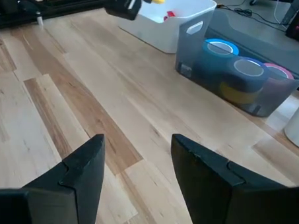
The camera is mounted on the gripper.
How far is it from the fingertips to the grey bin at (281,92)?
0.274 m.
